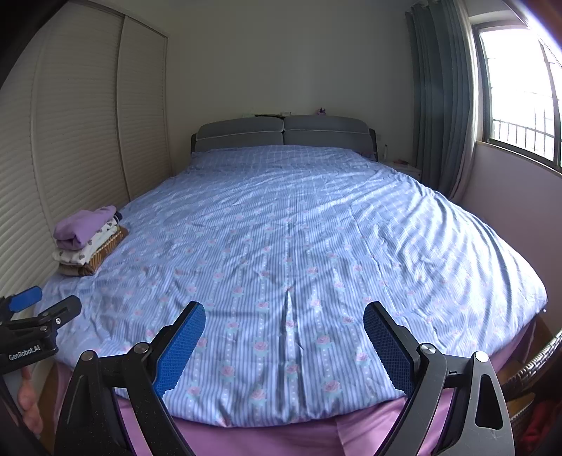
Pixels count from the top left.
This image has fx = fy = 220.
Q: I need the depth offset of the surface at x=412, y=270 relative to the surface at x=398, y=335, please.
(A) 37cm (B) 102cm (C) 23cm (D) 62cm
A: A
Q: the surface at x=394, y=144 vs the surface at x=260, y=175, which is further away
(A) the surface at x=394, y=144 (B) the surface at x=260, y=175
A: A
Q: Would the surface at x=424, y=229 be farther from the viewpoint than the surface at x=230, y=62?
(A) No (B) Yes
A: A
Q: Is the surface at x=400, y=80 less than 300cm out from the lens?
(A) Yes (B) No
A: A
Q: Estimate, in the real 3D scene, the distance from the surface at x=394, y=144 to the surface at x=400, y=80.
(A) 45cm (B) 86cm (C) 164cm
A: B
Q: Tell me how far it is between the surface at x=412, y=270 and the surface at x=230, y=62.
(A) 261cm (B) 412cm
A: A
